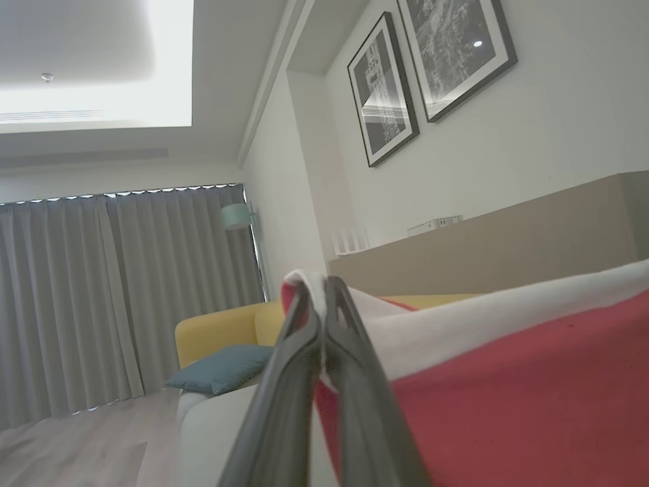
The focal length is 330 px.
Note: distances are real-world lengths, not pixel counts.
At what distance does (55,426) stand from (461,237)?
351.1cm

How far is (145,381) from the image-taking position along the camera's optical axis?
3248mm

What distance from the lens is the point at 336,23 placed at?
188.9 centimetres

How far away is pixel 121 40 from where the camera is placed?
6.835 feet

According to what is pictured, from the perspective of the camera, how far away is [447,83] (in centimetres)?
133.0

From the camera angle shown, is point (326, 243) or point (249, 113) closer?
point (326, 243)

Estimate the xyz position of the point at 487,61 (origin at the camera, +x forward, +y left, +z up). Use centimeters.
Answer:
(115.4, -56.2, 63.1)

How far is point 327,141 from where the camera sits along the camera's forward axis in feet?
7.309

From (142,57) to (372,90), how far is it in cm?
162.7

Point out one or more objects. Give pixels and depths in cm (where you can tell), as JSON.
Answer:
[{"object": "beige ledge", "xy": [531, 237], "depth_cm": 83.2}, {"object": "garment", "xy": [563, 378]}, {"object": "blue cushion", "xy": [218, 368], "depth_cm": 163.8}]

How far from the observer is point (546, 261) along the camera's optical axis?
0.802 meters

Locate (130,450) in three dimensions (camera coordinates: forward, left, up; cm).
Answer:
(190.0, 118.4, -126.3)

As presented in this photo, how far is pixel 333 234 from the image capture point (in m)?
2.096

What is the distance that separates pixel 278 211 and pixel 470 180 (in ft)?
5.872

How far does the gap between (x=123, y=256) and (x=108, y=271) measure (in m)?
0.205

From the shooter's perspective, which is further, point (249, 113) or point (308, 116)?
point (249, 113)

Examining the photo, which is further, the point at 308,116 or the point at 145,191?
the point at 145,191

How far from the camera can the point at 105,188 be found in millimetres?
3424
